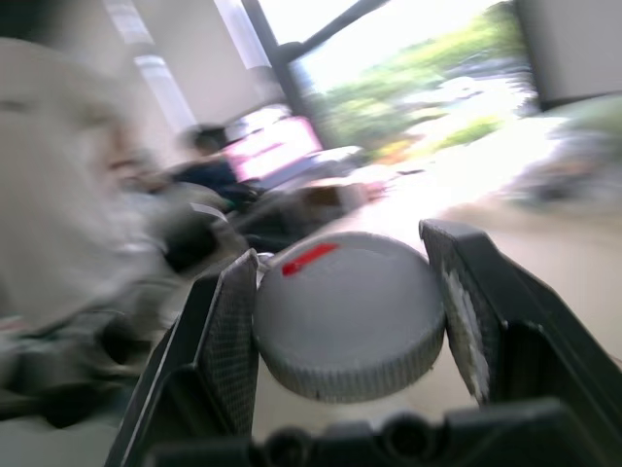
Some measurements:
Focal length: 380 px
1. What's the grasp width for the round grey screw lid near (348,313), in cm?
4.3 cm.
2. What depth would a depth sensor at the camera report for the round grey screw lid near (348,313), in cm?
8.4 cm.
